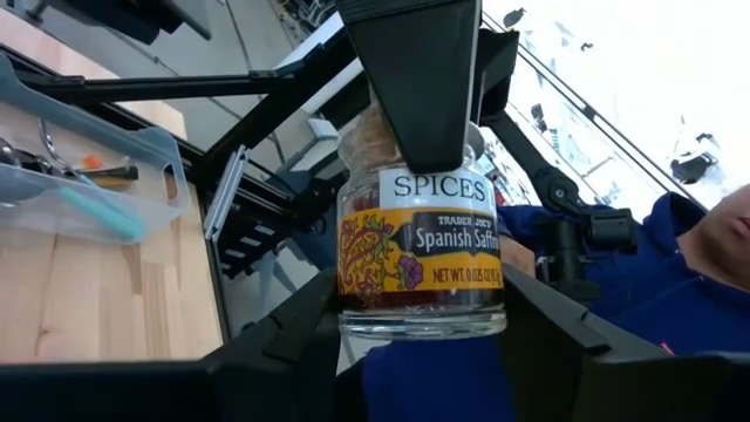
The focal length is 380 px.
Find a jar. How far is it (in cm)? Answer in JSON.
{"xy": [417, 247], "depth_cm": 7.9}
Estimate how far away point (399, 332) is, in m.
0.081
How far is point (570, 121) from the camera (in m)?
3.624
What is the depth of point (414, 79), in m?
0.076
